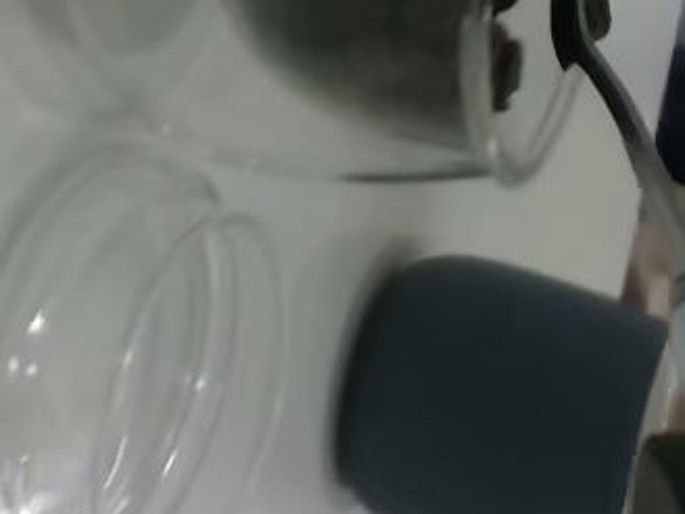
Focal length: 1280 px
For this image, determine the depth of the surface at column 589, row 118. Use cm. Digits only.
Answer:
69.7
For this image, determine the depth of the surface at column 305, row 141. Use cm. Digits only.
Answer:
32.6
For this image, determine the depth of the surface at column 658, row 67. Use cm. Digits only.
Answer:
91.0
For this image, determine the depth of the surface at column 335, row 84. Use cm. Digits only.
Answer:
19.5
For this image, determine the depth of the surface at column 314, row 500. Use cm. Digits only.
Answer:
38.7
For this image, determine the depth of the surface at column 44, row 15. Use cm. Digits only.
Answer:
20.8
